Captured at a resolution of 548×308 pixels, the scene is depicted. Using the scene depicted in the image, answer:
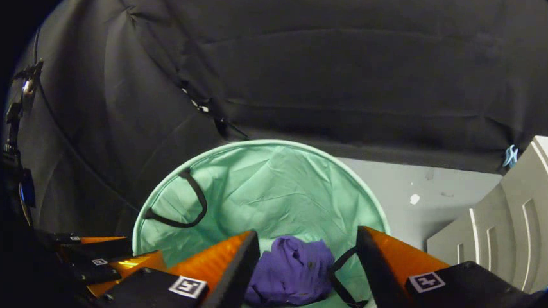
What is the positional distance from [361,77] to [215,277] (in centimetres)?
69.2

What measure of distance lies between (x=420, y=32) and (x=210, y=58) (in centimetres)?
74.0

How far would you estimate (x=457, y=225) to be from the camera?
336mm

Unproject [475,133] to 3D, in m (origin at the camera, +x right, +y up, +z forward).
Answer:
(0.854, 0.097, 0.556)

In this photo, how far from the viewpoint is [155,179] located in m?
0.805

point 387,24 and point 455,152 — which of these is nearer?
point 387,24

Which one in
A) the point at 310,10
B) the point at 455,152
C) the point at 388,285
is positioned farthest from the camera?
the point at 455,152

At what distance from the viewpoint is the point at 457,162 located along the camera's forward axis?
708 millimetres

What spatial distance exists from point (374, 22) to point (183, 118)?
2.742 ft

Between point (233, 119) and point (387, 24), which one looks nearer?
point (387, 24)

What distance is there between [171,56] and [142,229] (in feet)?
2.601

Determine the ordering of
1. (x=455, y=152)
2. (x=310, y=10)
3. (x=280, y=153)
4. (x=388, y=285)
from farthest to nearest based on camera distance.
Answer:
(x=455, y=152), (x=310, y=10), (x=280, y=153), (x=388, y=285)

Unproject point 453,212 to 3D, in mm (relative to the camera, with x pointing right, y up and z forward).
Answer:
(750, -296, 591)

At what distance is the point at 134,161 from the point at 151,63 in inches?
18.20

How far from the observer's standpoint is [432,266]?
0.233 ft

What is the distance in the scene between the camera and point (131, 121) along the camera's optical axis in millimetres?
685

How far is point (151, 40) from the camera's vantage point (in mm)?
629

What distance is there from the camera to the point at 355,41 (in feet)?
1.602

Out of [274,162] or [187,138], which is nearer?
[274,162]

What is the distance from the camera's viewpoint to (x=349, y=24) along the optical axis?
17.65 inches

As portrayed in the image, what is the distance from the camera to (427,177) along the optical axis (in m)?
0.752

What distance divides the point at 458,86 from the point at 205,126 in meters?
1.069

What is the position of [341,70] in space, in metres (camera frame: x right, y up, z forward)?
(0.214, 0.309, 0.592)
